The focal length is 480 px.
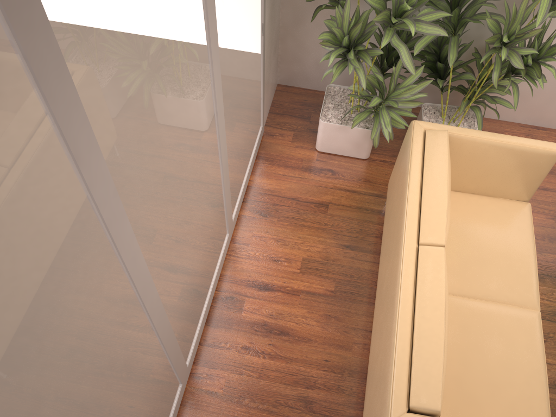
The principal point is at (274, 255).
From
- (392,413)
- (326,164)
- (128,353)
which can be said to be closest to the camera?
(128,353)

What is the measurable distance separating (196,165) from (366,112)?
1683 mm

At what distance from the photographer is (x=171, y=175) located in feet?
5.95

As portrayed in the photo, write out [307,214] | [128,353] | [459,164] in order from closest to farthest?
[128,353], [459,164], [307,214]

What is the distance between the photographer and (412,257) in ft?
7.58

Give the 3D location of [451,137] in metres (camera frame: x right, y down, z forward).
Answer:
(1.02, -0.68, 2.77)

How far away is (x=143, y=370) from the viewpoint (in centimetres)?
192

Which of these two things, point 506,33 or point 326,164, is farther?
point 326,164

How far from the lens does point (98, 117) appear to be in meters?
1.18

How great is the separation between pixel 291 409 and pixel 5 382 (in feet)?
6.30

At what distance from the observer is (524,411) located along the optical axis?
7.60ft

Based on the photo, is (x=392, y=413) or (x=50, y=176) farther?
(x=392, y=413)

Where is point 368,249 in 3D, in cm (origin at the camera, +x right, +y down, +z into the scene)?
(65, -4, 327)

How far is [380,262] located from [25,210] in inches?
91.0

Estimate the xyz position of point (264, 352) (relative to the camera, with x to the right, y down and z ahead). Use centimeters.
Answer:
(-6, 58, 288)

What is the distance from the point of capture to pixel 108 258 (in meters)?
1.40

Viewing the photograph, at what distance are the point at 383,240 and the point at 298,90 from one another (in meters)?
1.76

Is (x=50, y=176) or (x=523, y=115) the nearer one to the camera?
(x=50, y=176)

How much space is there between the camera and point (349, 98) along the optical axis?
143 inches

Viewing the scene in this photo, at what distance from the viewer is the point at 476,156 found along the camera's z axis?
111 inches

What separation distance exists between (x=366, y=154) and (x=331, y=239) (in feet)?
2.63

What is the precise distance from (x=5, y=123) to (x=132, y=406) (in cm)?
131

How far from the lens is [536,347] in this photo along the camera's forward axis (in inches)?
98.0
